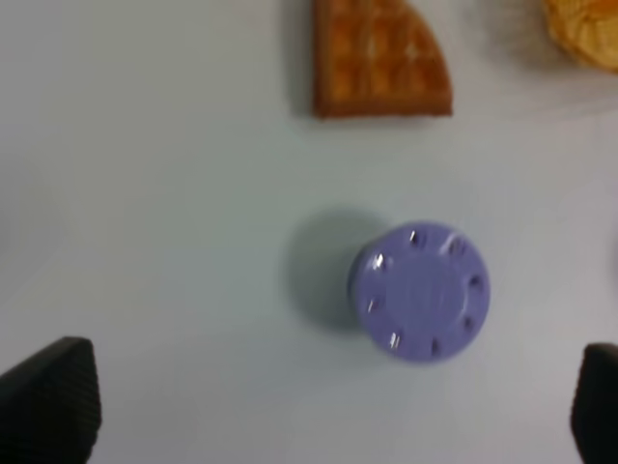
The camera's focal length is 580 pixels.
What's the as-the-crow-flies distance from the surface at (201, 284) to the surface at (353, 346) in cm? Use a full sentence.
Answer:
The straight-line distance between the surface at (201, 284) and the surface at (353, 346) is 9.9 cm.
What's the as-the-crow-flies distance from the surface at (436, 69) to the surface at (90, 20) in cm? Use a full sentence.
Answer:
The straight-line distance between the surface at (436, 69) and the surface at (90, 20) is 20.0 cm.
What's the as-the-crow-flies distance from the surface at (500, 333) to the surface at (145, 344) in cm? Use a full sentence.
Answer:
The straight-line distance between the surface at (500, 333) and the surface at (145, 344) is 21.7 cm.
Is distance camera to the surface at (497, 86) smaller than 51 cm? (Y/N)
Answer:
Y
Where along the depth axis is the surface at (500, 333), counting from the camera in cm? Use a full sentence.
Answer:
In this image, the depth of the surface at (500, 333) is roughly 37.1 cm.
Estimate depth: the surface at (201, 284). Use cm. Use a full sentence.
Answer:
In this image, the depth of the surface at (201, 284) is roughly 34.1 cm.
